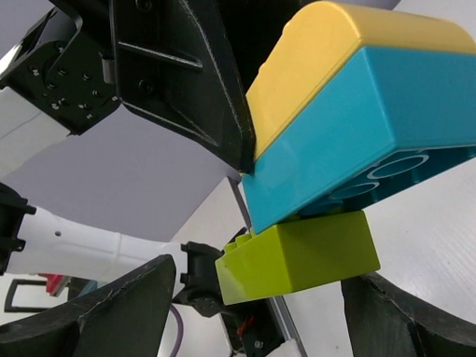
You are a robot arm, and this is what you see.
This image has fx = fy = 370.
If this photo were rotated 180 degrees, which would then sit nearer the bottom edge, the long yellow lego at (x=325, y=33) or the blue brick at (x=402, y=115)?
the long yellow lego
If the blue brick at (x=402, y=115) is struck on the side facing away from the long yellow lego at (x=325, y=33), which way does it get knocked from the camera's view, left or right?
left
